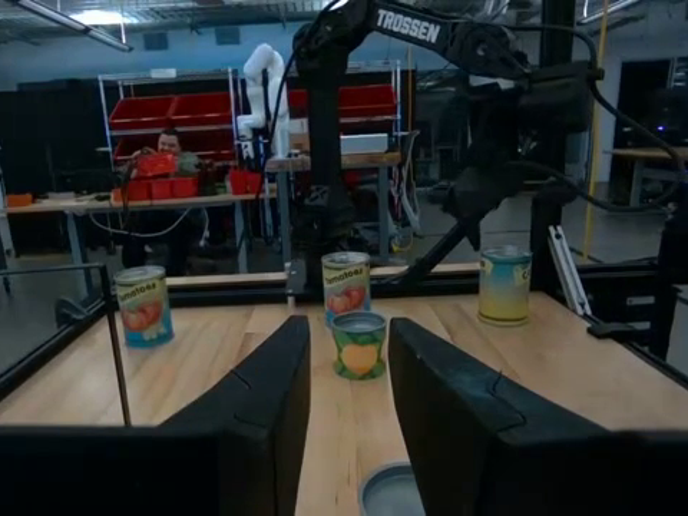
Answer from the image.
I'm trying to figure out how much farther back the point at (30, 62) is than the point at (359, 301). Any idea? A rough figure will do. Spell it out.
three hundred ninety-nine centimetres

Kindly provide the distance between the point at (20, 351) and the point at (30, 62). A rough figure will do. Spell it out.
three hundred fifty-four centimetres

How much farther from the camera is the point at (165, 40) than the point at (678, 293)? A rough figure will do. Spell it out.
three hundred ninety-eight centimetres

The point at (76, 158) — depth? A rough figure will do. Spell it out.
three hundred eighty-nine centimetres

Can you measure the point at (43, 328) to the point at (359, 301)? A rough figure will do. Spell it out.
three hundred twelve centimetres

Please tell me the depth of the point at (43, 328) as seen from the camera. A rough figure will do. Spell it out.
two hundred ninety-seven centimetres

